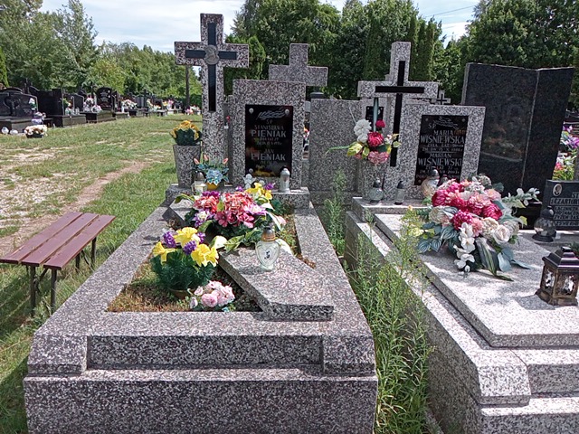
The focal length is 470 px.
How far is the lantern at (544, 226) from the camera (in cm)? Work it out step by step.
Edges: (549, 205), (543, 242)
Real size ≈ 25.0 cm
Size in the image = √((549 − 543)² + (242 − 205)²) = 37 px
Depth = focal length × real size ÷ size in the image = 470 × 25.0 ÷ 37 = 317.6 cm
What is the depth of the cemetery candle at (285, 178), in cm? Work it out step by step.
Edges: (285, 167), (284, 193)
Real size ≈ 19.2 cm
Size in the image = √((285 − 284)² + (193 − 167)²) = 26 px
Depth = focal length × real size ÷ size in the image = 470 × 19.2 ÷ 26 = 347.1 cm
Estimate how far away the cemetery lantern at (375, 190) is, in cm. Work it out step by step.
Edges: (376, 177), (375, 203)
Real size ≈ 19.9 cm
Size in the image = √((376 − 375)² + (203 − 177)²) = 26 px
Depth = focal length × real size ÷ size in the image = 470 × 19.9 ÷ 26 = 359.7 cm
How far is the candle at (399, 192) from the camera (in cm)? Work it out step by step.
Edges: (401, 180), (398, 205)
Real size ≈ 18.6 cm
Size in the image = √((401 − 398)² + (205 − 180)²) = 25 px
Depth = focal length × real size ÷ size in the image = 470 × 18.6 ÷ 25 = 349.7 cm
